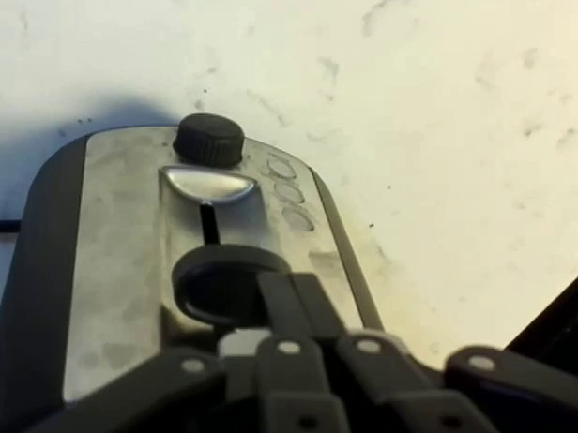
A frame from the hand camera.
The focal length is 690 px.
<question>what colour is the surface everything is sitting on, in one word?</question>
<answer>white</answer>
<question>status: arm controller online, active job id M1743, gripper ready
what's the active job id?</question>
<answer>M1743</answer>
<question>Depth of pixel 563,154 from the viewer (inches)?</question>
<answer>14.3 inches</answer>
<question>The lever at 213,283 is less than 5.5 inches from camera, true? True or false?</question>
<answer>false</answer>
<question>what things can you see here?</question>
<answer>a toaster, a black cord and gripper fingers</answer>
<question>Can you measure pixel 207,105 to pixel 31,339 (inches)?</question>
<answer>6.4 inches</answer>
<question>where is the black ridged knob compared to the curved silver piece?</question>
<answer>the black ridged knob is right next to the curved silver piece, on the end of the appliance.</answer>
